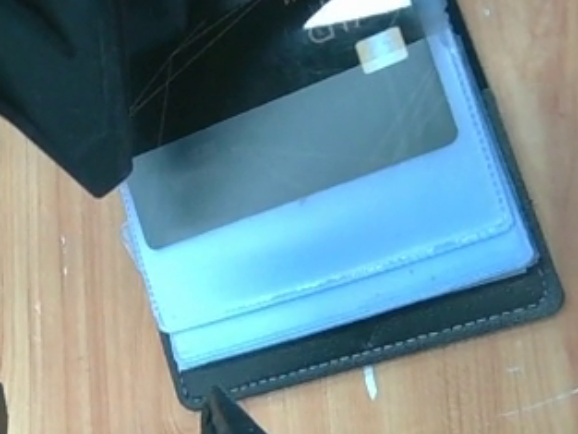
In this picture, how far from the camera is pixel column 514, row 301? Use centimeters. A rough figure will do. 21
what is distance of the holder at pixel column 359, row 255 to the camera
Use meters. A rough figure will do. 0.21
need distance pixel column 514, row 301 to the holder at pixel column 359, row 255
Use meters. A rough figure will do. 0.04
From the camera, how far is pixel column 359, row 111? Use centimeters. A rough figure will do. 21
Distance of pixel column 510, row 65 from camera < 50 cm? Yes
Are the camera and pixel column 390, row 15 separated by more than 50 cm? No
